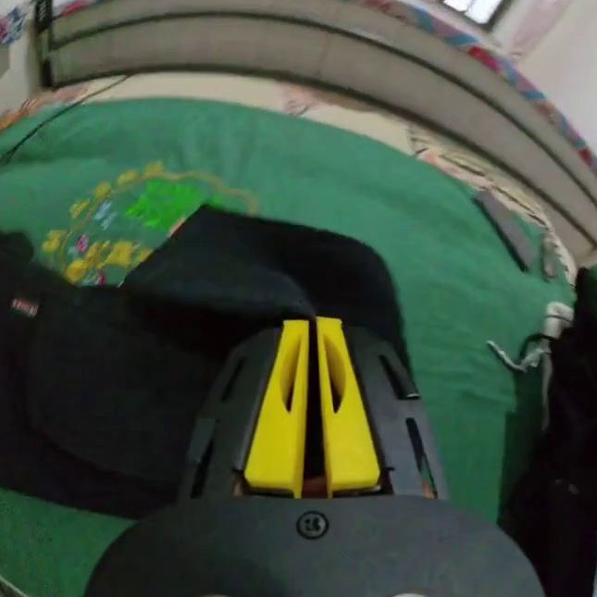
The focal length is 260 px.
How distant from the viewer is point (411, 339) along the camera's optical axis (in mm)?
270

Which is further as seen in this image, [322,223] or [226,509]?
[322,223]

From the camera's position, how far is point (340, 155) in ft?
1.318

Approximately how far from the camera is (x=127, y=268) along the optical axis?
25.0 centimetres

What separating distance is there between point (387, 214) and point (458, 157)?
45.9 centimetres

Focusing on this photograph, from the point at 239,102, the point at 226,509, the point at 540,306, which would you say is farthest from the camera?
the point at 239,102

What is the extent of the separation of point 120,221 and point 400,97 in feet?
3.682

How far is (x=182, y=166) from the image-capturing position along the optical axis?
33.2 cm

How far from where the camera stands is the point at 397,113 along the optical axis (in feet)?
3.020

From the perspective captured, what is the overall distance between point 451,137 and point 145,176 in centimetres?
124.7

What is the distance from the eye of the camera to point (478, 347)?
0.286 meters

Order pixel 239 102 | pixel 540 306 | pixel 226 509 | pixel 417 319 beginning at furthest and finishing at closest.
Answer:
pixel 239 102 → pixel 540 306 → pixel 417 319 → pixel 226 509

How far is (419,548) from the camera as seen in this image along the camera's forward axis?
32mm

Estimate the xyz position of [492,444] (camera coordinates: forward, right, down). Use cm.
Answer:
(22.7, 23.4, 17.2)

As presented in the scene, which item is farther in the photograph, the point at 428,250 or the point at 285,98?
the point at 285,98

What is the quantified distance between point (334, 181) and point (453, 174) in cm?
35.4

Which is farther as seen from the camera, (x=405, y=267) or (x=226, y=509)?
(x=405, y=267)

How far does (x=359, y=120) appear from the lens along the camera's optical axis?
525 mm

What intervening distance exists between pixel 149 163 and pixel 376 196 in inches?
13.43

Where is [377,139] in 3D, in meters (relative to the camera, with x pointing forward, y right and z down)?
(0.489, 0.159, -0.343)

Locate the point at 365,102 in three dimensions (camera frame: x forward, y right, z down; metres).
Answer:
(0.905, 0.255, -0.824)

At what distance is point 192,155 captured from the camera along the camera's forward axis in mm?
344

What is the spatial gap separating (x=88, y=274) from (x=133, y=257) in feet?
0.187
